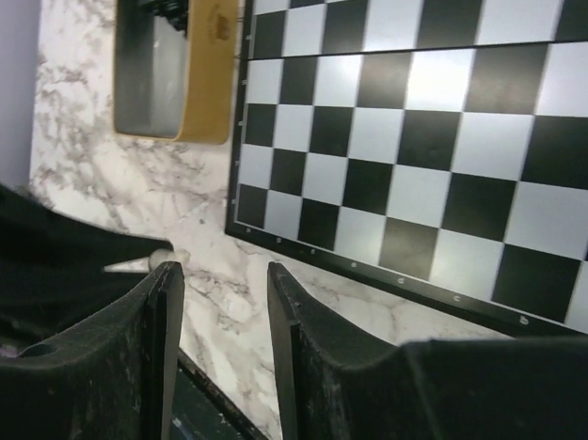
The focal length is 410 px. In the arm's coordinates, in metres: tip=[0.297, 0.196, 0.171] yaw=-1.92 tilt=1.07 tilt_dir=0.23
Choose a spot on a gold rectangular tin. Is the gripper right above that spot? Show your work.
Gold rectangular tin: at (213, 73)
Spot straight below the gripper: (392, 239)
Gap right in the image ≈ -0.143 m
Gap up in the image ≈ 0.127 m
Image right, in the arm's axes = (cos(yaw), sin(yaw)) = (cos(-1.92), sin(-1.92)) = (-0.342, -0.940)
Image up, in the arm's axes = (-sin(yaw), cos(yaw)) = (0.940, -0.342)
Move = gap right × image right + gap up × image up = -0.143 × (-0.342, -0.940) + 0.127 × (0.940, -0.342) = (0.168, 0.091) m
Target = tip + move = (0.297, 0.196) + (0.168, 0.091) = (0.465, 0.287) m
Length of the move = √(0.168² + 0.091²) = 0.191 m
Lined up (within 0.02 m)? 0.191 ≥ 0.02, so no
